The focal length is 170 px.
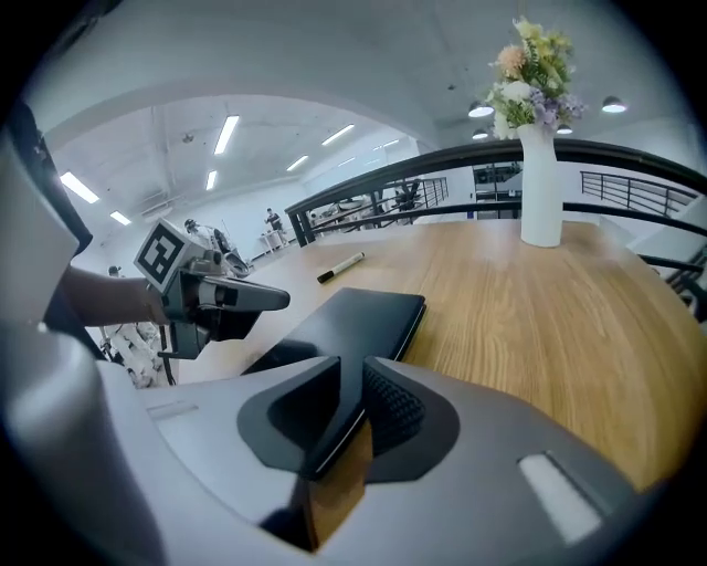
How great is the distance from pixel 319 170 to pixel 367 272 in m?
6.38

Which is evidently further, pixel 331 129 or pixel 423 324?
pixel 331 129

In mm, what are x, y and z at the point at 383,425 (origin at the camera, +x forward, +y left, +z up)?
(75, -17, -84)

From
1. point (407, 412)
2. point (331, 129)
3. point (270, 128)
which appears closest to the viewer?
point (407, 412)

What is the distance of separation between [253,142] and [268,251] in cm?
354.8

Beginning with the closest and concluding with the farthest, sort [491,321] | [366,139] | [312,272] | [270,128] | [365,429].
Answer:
[365,429] < [491,321] < [312,272] < [270,128] < [366,139]

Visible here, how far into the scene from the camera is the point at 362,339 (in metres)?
0.18

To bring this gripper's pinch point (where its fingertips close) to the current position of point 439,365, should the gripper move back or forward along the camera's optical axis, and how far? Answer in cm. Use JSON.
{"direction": "forward", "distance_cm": 3.0}

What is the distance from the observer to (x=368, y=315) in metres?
0.21

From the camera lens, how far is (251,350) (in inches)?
8.98

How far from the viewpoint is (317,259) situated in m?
0.58

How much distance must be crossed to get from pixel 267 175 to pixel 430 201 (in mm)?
5486

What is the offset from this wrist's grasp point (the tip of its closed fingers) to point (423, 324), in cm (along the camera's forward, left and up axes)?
(8.3, -9.1, -0.5)

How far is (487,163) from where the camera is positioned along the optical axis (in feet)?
1.46

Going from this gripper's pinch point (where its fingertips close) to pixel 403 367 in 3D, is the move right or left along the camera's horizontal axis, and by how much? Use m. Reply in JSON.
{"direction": "right", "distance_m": 0.035}

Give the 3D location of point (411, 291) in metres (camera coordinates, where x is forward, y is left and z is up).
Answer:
(0.255, -0.091, -0.023)

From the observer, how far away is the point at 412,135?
317.9 cm

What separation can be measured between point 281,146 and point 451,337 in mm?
5693

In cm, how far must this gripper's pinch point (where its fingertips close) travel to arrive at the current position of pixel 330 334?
9.5

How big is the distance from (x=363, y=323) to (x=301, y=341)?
0.08 m

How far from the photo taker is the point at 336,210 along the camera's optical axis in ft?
9.02

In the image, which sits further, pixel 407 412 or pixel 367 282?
pixel 367 282

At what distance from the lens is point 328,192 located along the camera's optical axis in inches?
37.02

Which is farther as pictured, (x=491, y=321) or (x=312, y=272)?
(x=312, y=272)

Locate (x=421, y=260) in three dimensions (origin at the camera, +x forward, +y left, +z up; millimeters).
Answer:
(339, -144, 34)

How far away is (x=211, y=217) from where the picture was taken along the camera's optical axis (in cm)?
412.6

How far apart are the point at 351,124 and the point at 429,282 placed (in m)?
5.12
